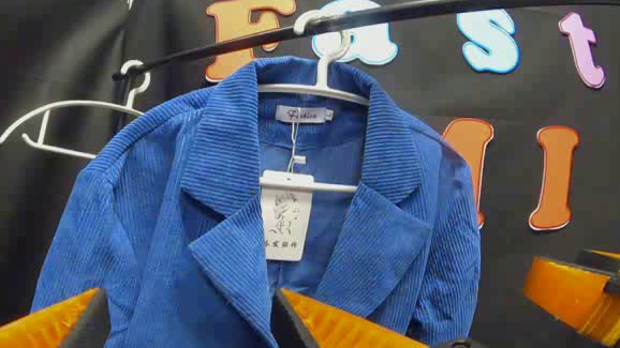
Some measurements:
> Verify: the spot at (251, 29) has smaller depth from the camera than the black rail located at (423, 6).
Nope.
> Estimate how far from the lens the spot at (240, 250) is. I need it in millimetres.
268 millimetres.
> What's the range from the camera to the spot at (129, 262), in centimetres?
25.9 centimetres.
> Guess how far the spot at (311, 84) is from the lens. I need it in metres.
0.314 metres.
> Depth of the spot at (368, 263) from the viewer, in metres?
0.278 metres.
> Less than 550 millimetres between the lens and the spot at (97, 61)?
Nope.
